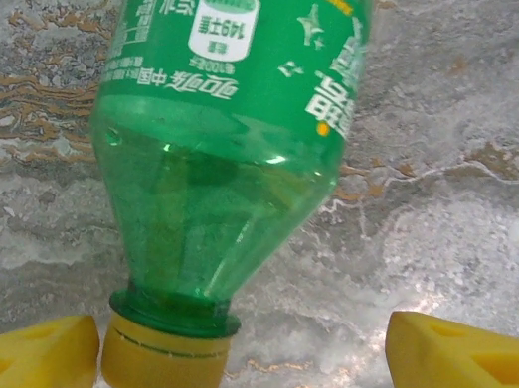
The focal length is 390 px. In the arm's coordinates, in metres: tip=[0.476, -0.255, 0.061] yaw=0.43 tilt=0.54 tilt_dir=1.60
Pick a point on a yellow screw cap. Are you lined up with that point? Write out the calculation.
Yellow screw cap: pixel (166, 368)
Going straight down, the gripper lands at: (241, 335)
Gap right in the image ≈ -0.017 m
Gap up in the image ≈ -0.003 m
Image right, in the arm's axes = (cos(yaw), sin(yaw)) = (cos(0.43), sin(0.43)) = (0.909, 0.417)
Image up, in the arm's axes = (-sin(yaw), cos(yaw)) = (-0.417, 0.909)
Move = gap right * image right + gap up * image up = -0.017 * (0.909, 0.417) + (-0.003) * (-0.417, 0.909) = (-0.014, -0.010) m
Target = tip + move = (0.476, -0.255) + (-0.014, -0.010) = (0.462, -0.265) m
Distance to move = sqrt((-0.014)^2 + (-0.010)^2) = 0.017 m
Lined up (within 0.02 m)? 0.017 < 0.02, so yes
